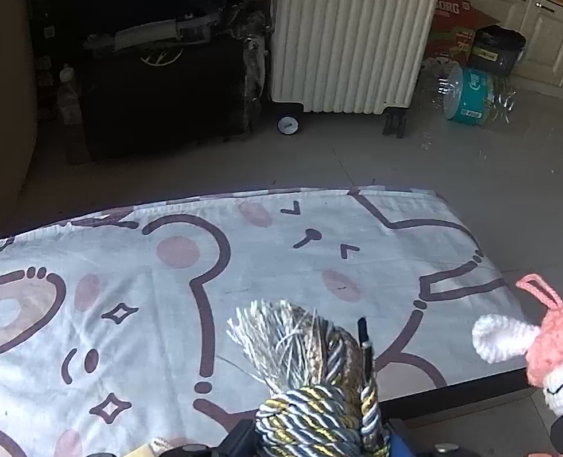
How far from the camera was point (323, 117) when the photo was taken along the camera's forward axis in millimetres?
1091

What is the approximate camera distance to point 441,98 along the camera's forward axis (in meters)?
1.175

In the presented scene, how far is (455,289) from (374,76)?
2.208 feet

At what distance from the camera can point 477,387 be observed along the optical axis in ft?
0.924

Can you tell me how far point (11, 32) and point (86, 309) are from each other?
2.195 feet

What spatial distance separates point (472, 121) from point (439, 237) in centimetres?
81.5

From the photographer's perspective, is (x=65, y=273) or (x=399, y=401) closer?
(x=399, y=401)

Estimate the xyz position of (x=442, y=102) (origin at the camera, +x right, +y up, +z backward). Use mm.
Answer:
(459, 393, -1175)

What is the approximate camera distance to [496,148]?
1101 millimetres

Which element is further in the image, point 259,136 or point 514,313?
point 259,136

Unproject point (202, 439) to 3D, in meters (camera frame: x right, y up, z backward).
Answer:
(-0.064, -0.159, -0.297)

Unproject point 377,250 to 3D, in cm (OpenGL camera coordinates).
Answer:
(10.7, -2.4, -47.3)

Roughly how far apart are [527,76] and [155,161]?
1538 mm

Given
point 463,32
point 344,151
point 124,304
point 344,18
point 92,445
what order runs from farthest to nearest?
point 463,32
point 344,151
point 344,18
point 124,304
point 92,445

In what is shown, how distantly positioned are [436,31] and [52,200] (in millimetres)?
1141

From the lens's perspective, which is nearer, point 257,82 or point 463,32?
point 257,82

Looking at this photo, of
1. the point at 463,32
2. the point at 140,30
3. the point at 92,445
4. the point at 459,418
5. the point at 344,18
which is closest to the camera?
the point at 92,445

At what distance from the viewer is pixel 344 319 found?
1.295ft

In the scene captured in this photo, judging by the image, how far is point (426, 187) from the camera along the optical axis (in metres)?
0.896

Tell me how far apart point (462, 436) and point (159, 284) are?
319mm

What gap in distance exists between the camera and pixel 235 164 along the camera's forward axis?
2.949ft

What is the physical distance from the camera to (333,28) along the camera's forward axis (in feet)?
2.840

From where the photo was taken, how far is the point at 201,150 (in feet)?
3.062
